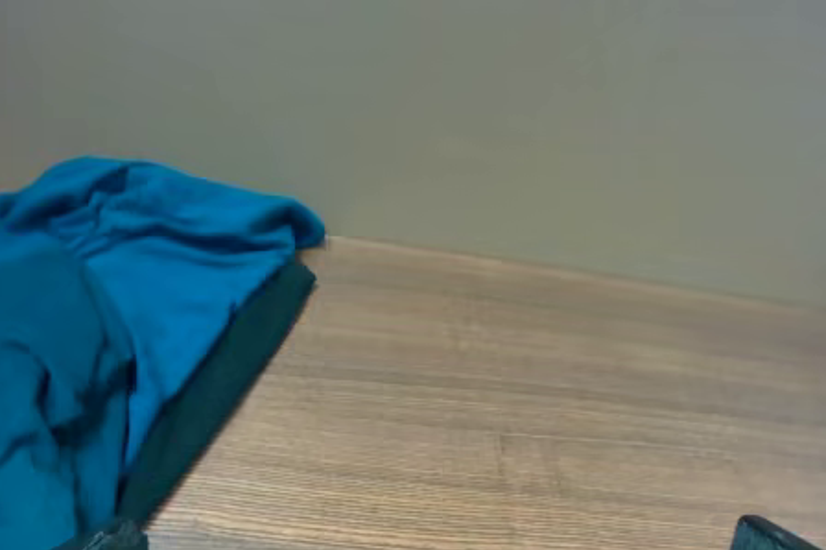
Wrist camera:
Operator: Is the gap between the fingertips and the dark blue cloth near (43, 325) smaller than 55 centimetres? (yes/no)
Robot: yes
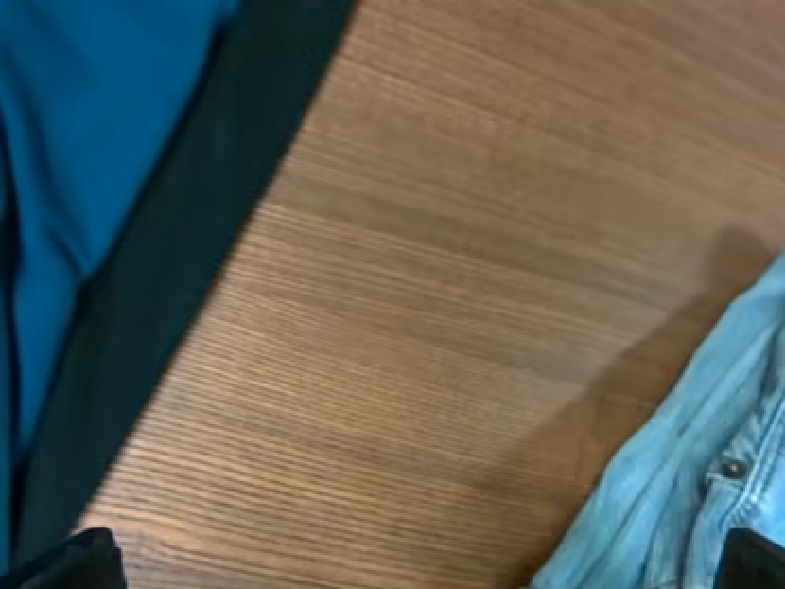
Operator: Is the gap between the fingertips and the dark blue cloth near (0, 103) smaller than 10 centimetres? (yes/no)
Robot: no
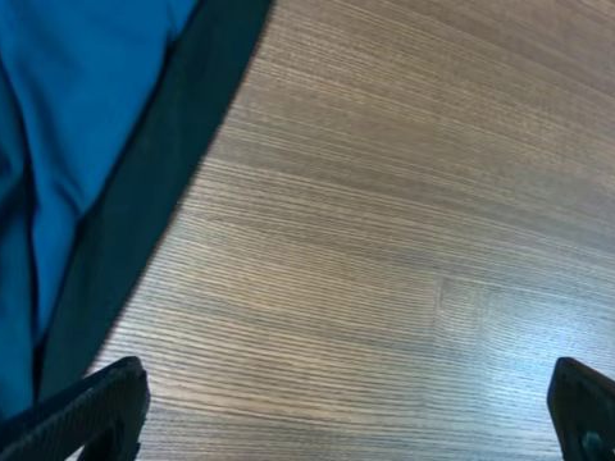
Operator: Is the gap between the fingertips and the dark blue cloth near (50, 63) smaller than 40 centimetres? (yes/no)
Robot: yes
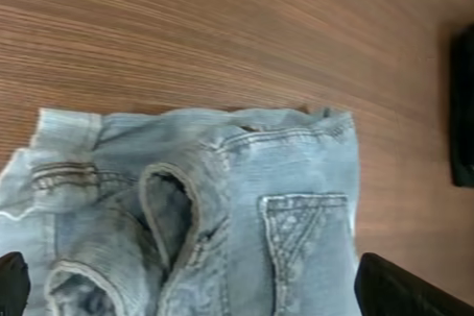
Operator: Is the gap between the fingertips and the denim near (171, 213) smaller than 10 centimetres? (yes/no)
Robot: yes
